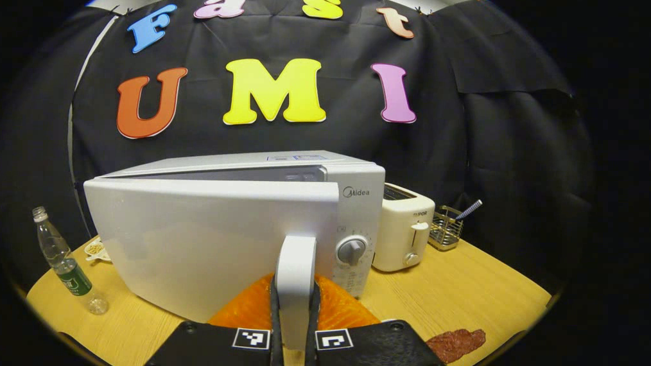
Measured from the camera, the farther of the white microwave at <360, 212> and the white toaster at <402, 228> is the white toaster.
The camera depth at the spot at <239, 336> is 56 millimeters.
The camera's distance to the spot at <315, 343> comes out to 58 millimeters.
Comparing the spot at <400, 81> with the spot at <245, 301>, the object at greater depth is the spot at <400, 81>.
The camera depth at the spot at <185, 275> is 125 millimeters.
As the crow flies, the white toaster at <402, 228> to the white microwave at <360, 212> is 138 millimeters.
